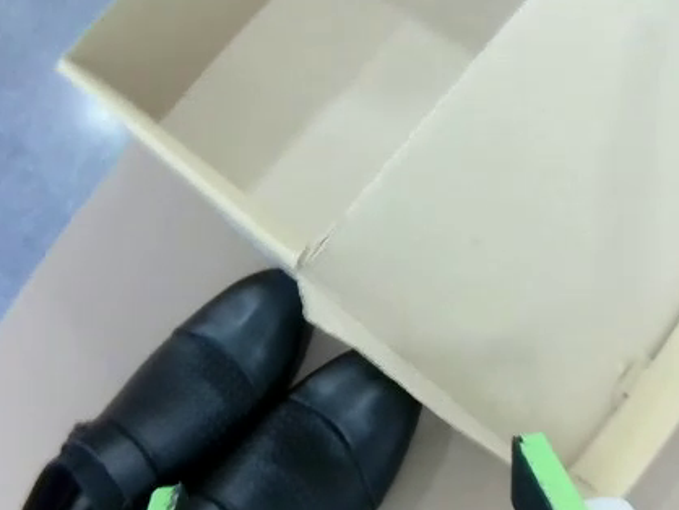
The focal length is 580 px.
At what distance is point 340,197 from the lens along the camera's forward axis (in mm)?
399

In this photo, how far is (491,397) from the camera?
11.95 inches

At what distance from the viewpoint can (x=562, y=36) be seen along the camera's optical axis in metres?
0.28

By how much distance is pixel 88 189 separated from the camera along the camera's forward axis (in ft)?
4.82

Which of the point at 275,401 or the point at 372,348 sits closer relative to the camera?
the point at 372,348

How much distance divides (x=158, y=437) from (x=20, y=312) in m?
0.21

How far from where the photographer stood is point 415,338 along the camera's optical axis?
28.6 centimetres

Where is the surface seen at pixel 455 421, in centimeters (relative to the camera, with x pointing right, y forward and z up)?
(5.6, 26.8, -7.9)

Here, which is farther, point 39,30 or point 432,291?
point 39,30

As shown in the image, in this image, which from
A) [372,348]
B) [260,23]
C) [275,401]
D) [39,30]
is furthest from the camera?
[39,30]

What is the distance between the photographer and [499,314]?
29.6cm

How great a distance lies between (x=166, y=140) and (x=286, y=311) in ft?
0.41

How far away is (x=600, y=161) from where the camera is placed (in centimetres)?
29.9

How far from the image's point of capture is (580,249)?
11.96 inches

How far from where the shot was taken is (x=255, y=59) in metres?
0.44

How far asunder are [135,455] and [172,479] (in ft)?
0.09

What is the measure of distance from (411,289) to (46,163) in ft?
5.04

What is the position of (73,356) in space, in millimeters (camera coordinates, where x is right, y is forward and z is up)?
(-204, 413, -75)

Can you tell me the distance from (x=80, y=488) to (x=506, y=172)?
0.30m

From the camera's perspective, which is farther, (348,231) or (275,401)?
(275,401)

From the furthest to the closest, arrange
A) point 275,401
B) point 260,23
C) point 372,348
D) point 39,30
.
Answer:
point 39,30
point 260,23
point 275,401
point 372,348

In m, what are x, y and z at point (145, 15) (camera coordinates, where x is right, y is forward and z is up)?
(-0.128, 0.359, 0.163)

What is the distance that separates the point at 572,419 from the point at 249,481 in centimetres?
19.4
